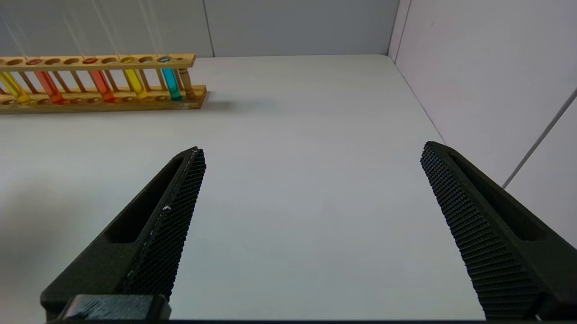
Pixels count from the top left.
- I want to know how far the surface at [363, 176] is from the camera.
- 394 mm
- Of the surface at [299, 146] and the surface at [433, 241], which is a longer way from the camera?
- the surface at [299, 146]
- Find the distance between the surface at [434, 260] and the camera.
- 295 mm
